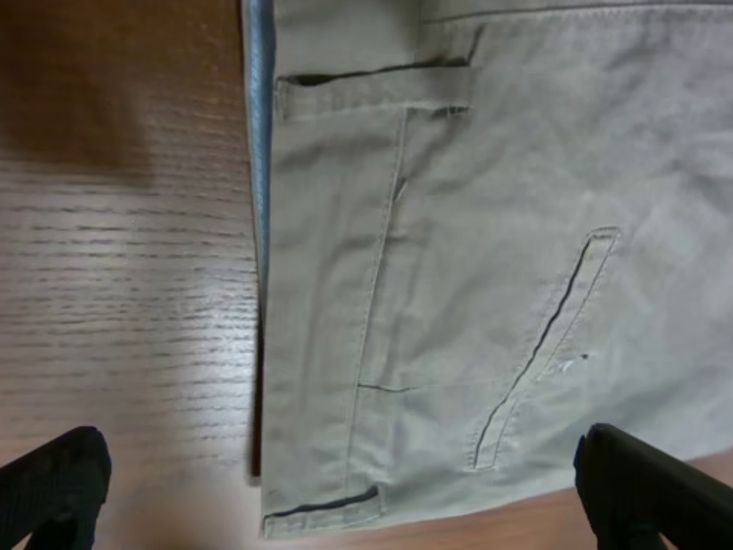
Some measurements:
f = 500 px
> At what distance from the camera does point (332, 509) appear? Answer in centimeters.
21.6 centimeters.
> At what distance from the camera does point (602, 482) appear? Answer in centimeters.
8.9 centimeters.
> At what distance from the camera does point (304, 364) appear? Answer in centimeters.
18.0 centimeters.
